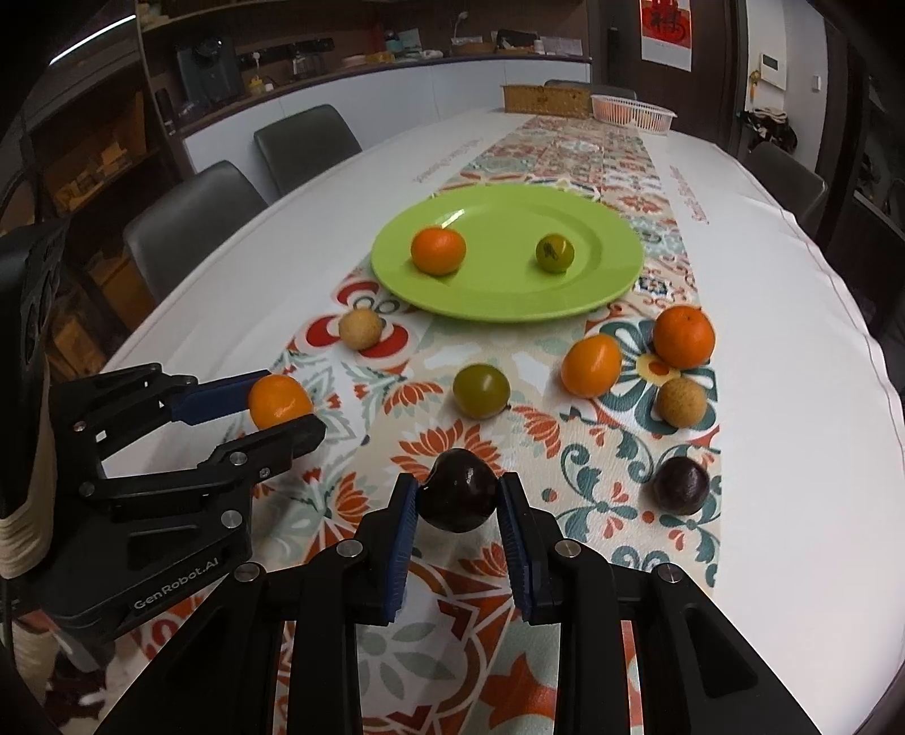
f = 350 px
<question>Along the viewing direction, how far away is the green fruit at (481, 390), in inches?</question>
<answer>approx. 6.5 inches</answer>
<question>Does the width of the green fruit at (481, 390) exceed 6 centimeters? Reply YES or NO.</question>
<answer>NO</answer>
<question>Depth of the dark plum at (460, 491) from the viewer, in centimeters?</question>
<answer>approx. 11.0 centimeters</answer>
